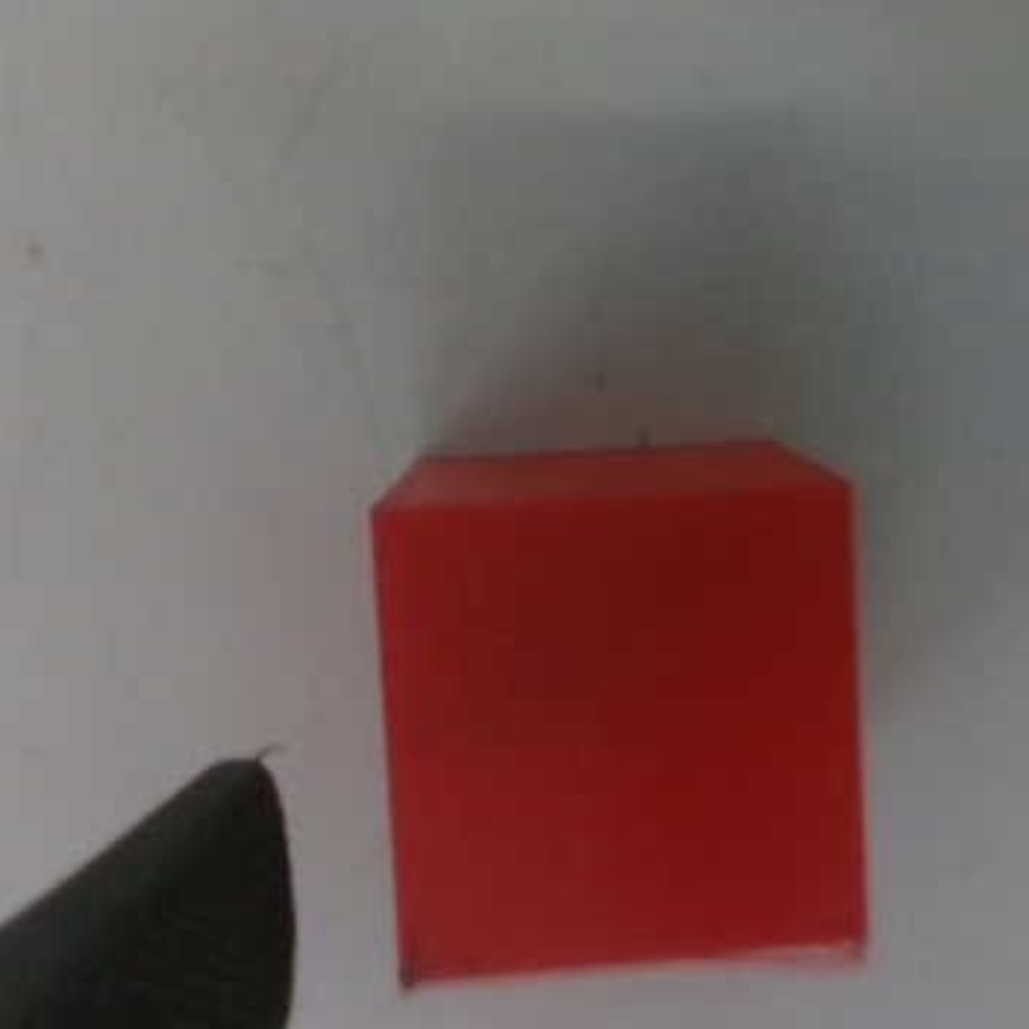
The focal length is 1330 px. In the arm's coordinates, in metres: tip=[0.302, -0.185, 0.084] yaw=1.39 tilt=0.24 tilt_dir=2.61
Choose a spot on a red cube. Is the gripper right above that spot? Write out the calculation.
Red cube: at (612, 710)
Where the gripper would land: (698, 780)
Gap right in the image ≈ -0.008 m
Gap up in the image ≈ 0.008 m
Image right, in the arm's axes = (cos(yaw), sin(yaw)) = (cos(1.39), sin(1.39)) = (0.180, 0.984)
Image up, in the arm's axes = (-sin(yaw), cos(yaw)) = (-0.984, 0.180)
Move = gap right · image right + gap up · image up = -0.008 · (0.180, 0.984) + 0.008 · (-0.984, 0.180) = (-0.009, -0.006) m
Target = tip + move = (0.302, -0.185) + (-0.009, -0.006) = (0.293, -0.191) m
Distance to move = √((-0.009)² + (-0.006)²) = 0.011 m
Lined up (within 0.02 m)? 0.011 < 0.02, so yes
